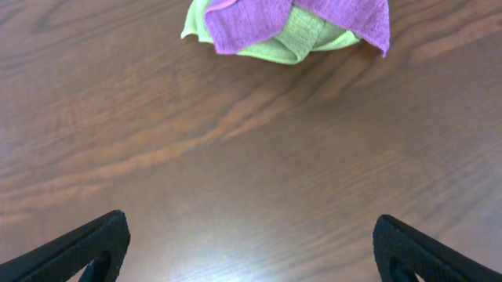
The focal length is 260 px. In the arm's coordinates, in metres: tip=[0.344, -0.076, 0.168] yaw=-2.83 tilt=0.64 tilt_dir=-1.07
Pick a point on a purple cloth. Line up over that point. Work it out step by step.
Purple cloth: at (245, 22)
Spot straight below the gripper: (272, 205)
Gap right in the picture ≈ -0.026 m
Gap up in the picture ≈ 0.203 m
Picture right, in the arm's axes = (cos(yaw), sin(yaw)) = (cos(-2.83), sin(-2.83)) = (-0.952, -0.307)
Picture up, in the arm's axes = (-sin(yaw), cos(yaw)) = (0.307, -0.952)
Move = gap right · picture right + gap up · picture up = -0.026 · (-0.952, -0.307) + 0.203 · (0.307, -0.952) = (0.087, -0.185) m
Goal = tip + move = (0.344, -0.076) + (0.087, -0.185) = (0.431, -0.261) m
Distance to move = √(0.087² + (-0.185)²) = 0.204 m
Lined up to begin with (within 0.02 m)? 0.204 ≥ 0.02, so no
